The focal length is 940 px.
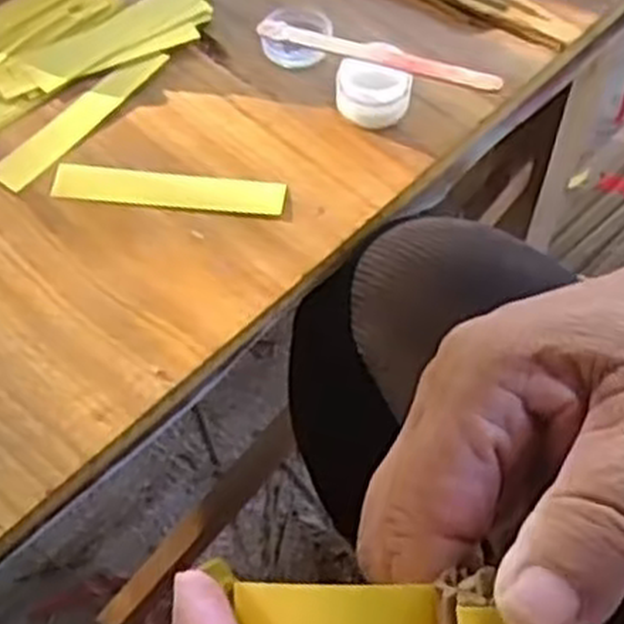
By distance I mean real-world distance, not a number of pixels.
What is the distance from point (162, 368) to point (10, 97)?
181 mm

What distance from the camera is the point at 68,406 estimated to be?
0.40 metres

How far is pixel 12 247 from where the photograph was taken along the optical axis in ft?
1.45

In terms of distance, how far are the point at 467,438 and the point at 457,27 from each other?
0.37 meters

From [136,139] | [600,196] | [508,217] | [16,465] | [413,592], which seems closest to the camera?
[413,592]

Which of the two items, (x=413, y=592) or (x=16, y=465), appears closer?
(x=413, y=592)

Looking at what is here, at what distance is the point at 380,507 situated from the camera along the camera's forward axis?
20.9 centimetres

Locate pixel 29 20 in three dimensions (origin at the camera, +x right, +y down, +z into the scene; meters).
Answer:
(-0.153, -0.157, 0.515)

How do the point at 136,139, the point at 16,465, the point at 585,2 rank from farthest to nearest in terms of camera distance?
the point at 585,2 → the point at 136,139 → the point at 16,465

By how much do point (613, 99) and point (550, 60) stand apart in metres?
0.59

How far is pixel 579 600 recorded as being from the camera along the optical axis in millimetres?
169

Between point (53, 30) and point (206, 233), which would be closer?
point (206, 233)

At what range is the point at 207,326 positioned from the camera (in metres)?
0.42

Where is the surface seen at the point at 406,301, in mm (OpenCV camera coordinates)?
(42, -5, 423)

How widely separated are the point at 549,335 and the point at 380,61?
299 millimetres

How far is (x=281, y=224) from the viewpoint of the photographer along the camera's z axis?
0.45m

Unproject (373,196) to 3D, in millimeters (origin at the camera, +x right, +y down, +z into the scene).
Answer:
(29, -55, 456)

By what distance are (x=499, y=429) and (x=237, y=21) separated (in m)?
0.38

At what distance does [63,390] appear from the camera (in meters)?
0.40

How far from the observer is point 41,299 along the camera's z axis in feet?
1.39

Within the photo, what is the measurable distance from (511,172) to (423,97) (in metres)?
0.22

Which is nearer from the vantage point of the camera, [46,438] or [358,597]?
[358,597]

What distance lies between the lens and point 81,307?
42.3 cm
